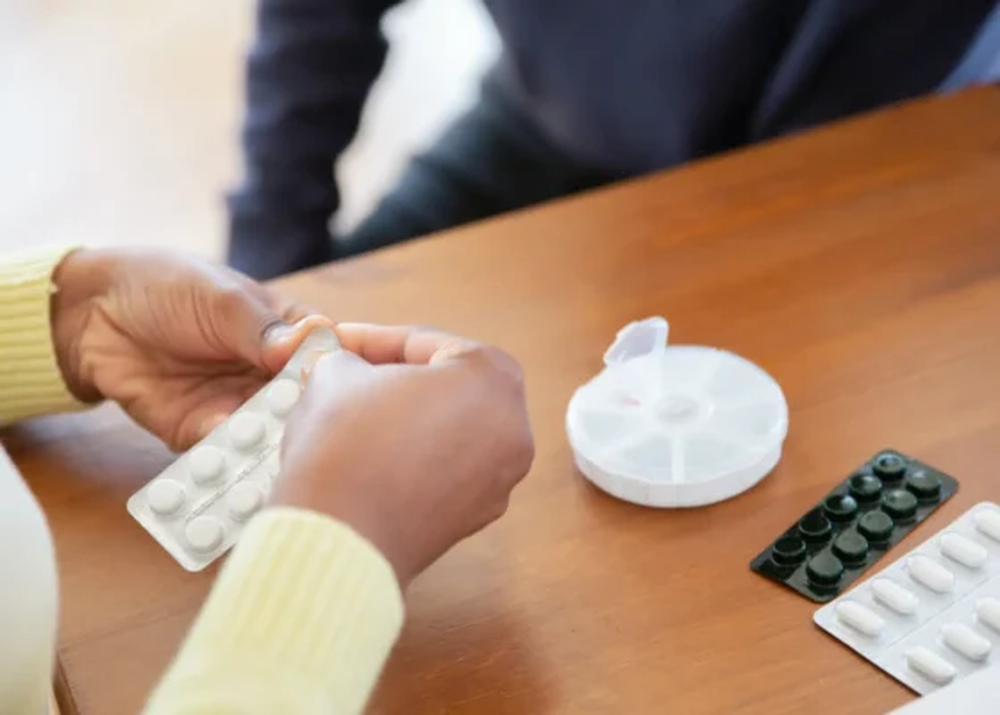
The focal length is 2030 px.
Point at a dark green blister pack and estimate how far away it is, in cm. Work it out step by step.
Position in the image: (854, 526)
Edge pixels: (774, 580), (934, 469)
Size in pixels = sqrt((934 - 774)^2 + (580 - 469)^2) = 195 px
True size ≈ 7.5 cm
Distance = focal length * true size / size in pixels = 2030 * 7.5 / 195 = 78.1 cm
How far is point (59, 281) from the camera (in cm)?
90.9
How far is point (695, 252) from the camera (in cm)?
94.5
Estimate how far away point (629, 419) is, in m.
0.834
